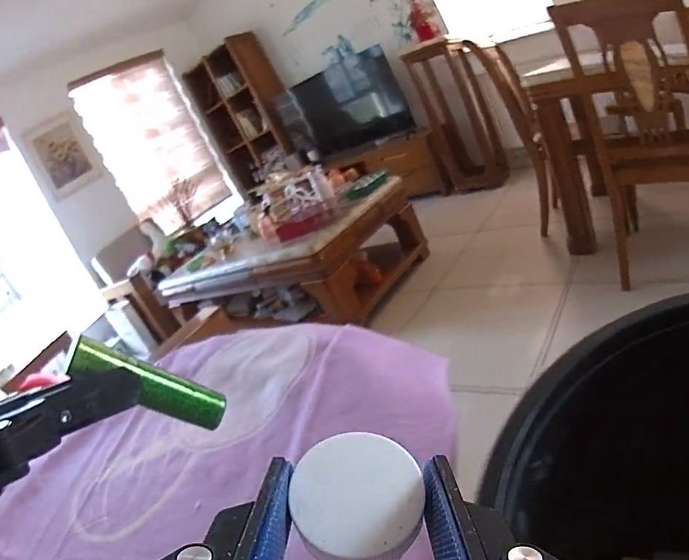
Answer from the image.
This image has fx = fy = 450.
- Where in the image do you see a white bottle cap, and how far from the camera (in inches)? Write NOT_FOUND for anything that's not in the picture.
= (355, 508), 4.0 inches
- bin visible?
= Yes
